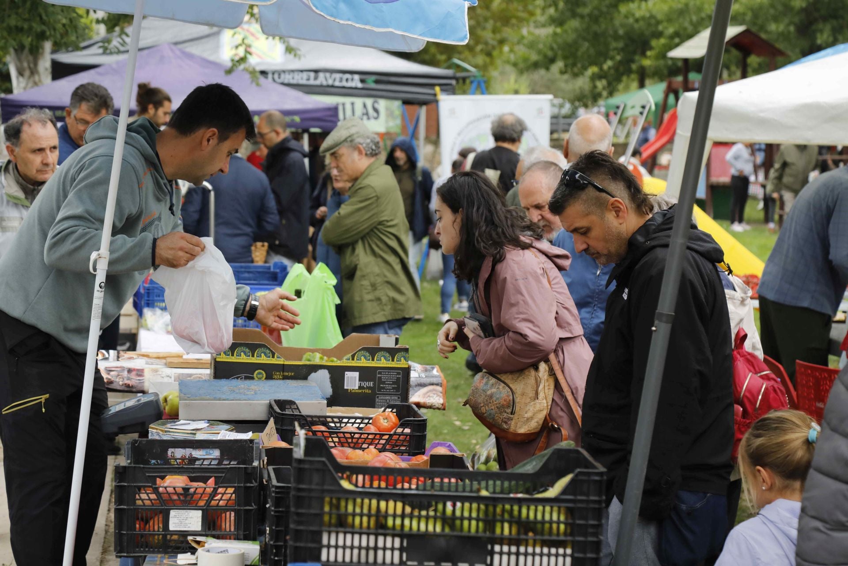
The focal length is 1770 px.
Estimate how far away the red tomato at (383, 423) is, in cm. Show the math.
Edges: (371, 421), (399, 421)
Real size ≈ 10.2 cm
Size in the image = 399 - 371 = 28 px
Distance from the camera = focal length · real size / size in the image = 1770 · 10.2 / 28 = 644.8 cm
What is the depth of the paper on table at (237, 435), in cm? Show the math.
Edges: (218, 434), (253, 435)
Real size ≈ 12.1 cm
Size in the image = √((253 - 218)² + (435 - 434)²) = 35 px
Distance from the camera = focal length · real size / size in the image = 1770 · 12.1 / 35 = 611.9 cm
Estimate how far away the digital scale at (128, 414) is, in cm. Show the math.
Edges: (101, 420), (163, 410)
Real size ≈ 23.8 cm
Size in the image = √((163 - 101)² + (420 - 410)²) = 63 px
Distance from the camera = focal length · real size / size in the image = 1770 · 23.8 / 63 = 668.7 cm
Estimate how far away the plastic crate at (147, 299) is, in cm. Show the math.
Edges: (148, 276), (140, 317)
Real size ≈ 27.6 cm
Size in the image = √((148 - 140)² + (317 - 276)²) = 42 px
Distance from the camera = focal length · real size / size in the image = 1770 · 27.6 / 42 = 1163.1 cm
